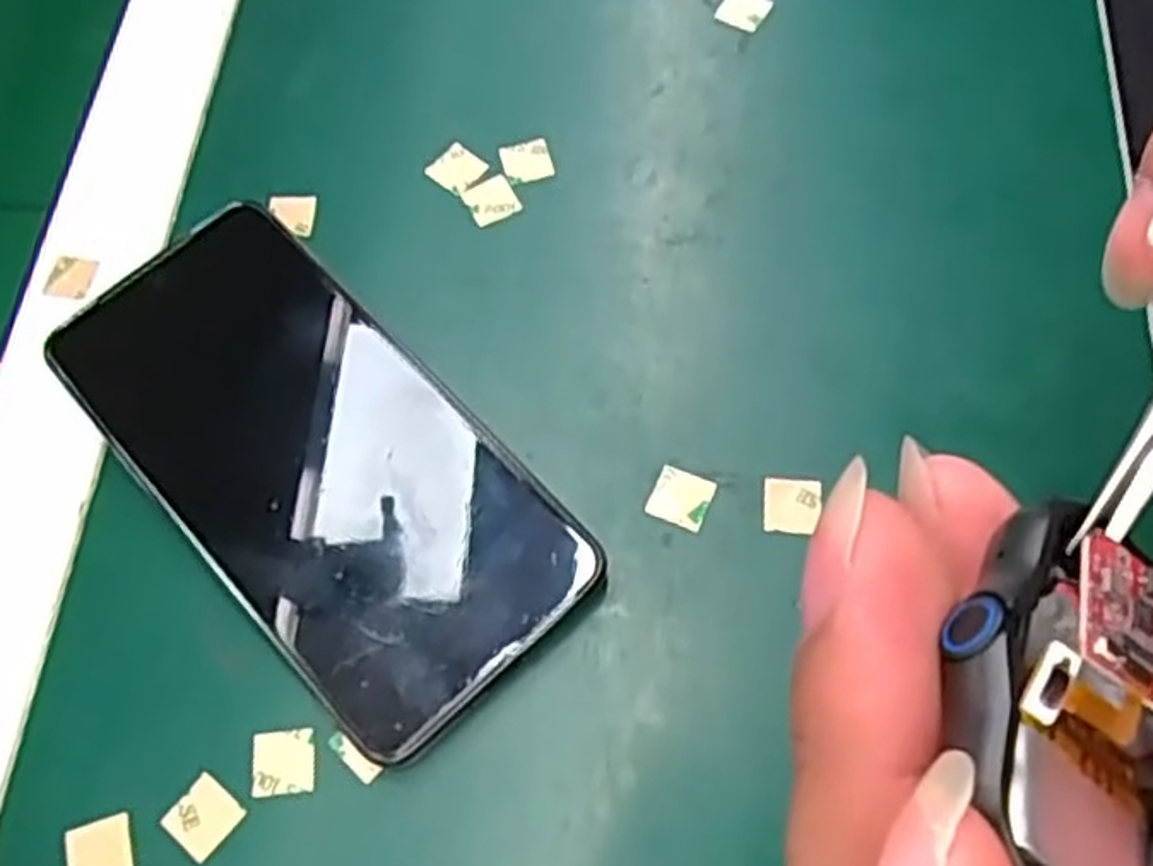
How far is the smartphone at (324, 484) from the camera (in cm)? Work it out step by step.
Opposite edges: (128, 274), (501, 676)
Real span parallel to the image plane ≈ 15.2 cm
Span in pixels = √((501 − 128)² + (676 − 274)²) = 548 px
Focal length ≈ 1070 px
Distance from the camera = focal length × real span ÷ span in pixels = 1070 × 15.2 ÷ 548 = 29.7 cm
